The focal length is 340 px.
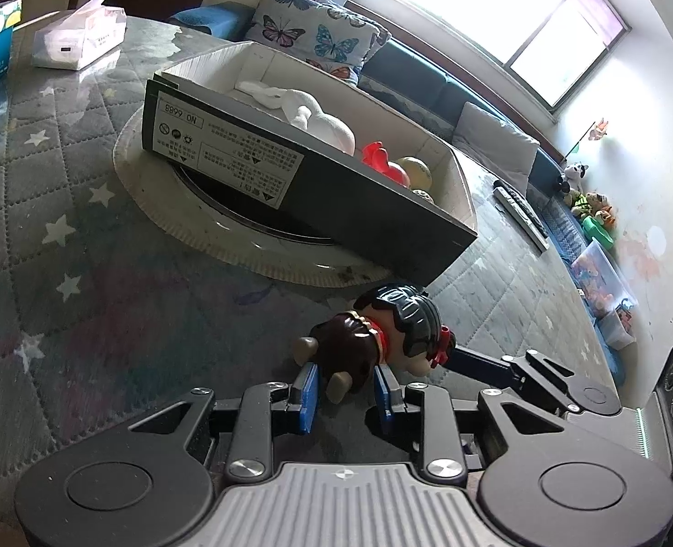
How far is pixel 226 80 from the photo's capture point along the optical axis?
1.055ft

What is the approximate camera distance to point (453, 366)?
21.4cm

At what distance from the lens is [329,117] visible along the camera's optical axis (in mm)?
294

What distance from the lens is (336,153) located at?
0.709ft

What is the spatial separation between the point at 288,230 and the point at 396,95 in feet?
5.830

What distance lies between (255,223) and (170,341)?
0.117 meters

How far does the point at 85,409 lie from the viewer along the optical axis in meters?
0.117

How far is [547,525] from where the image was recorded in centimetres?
3.6

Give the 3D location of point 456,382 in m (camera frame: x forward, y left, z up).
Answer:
(0.244, -0.094, -0.084)

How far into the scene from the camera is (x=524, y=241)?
53.8 cm

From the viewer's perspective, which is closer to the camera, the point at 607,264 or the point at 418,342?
the point at 418,342

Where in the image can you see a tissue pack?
(78,41)

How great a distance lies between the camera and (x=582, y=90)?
2.088 m

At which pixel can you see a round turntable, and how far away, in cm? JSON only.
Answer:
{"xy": [161, 205], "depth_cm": 21.2}

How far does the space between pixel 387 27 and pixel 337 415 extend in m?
2.339

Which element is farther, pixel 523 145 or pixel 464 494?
pixel 523 145

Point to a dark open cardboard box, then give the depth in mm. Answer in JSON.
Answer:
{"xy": [343, 201], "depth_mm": 239}

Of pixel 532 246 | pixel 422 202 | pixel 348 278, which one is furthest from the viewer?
pixel 532 246

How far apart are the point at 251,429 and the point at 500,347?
11.53 inches

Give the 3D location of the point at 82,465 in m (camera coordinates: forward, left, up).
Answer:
(0.048, 0.055, -0.040)
